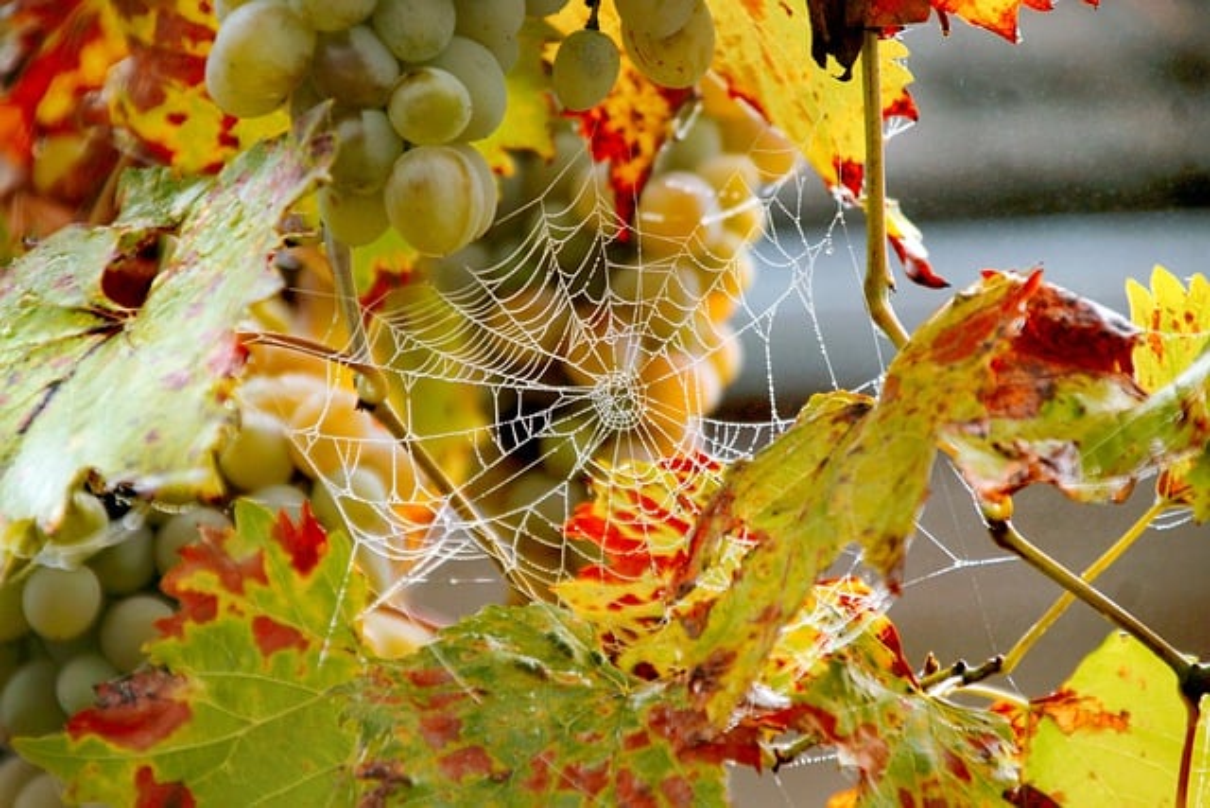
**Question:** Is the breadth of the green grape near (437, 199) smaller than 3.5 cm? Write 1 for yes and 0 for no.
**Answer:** 1

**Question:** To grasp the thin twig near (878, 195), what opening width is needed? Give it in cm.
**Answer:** 0.3

